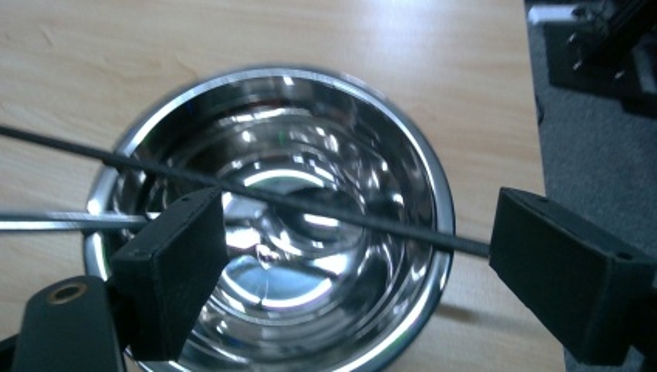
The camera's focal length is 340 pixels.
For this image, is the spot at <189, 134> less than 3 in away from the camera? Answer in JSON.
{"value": false}
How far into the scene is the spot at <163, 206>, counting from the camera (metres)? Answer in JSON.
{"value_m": 0.140}
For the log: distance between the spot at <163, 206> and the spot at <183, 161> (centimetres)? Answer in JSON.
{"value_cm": 2.5}
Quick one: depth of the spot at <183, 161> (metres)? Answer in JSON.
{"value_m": 0.155}
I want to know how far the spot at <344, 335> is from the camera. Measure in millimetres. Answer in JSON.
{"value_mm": 127}
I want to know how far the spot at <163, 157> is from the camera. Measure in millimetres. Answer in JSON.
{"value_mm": 146}
